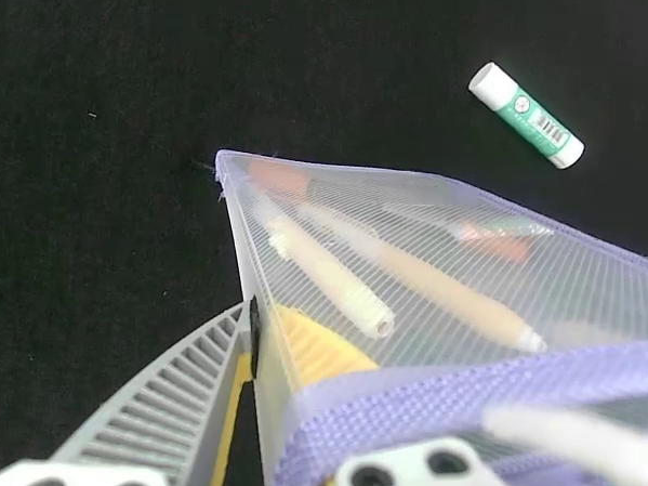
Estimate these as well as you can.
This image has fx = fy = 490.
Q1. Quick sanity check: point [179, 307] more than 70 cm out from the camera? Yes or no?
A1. no

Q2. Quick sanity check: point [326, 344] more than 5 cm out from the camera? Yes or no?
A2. yes

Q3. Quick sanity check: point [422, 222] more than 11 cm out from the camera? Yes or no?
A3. yes

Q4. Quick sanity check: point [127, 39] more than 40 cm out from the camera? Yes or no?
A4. no

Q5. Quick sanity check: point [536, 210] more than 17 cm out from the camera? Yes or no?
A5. yes

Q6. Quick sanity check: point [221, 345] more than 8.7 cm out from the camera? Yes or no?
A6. yes

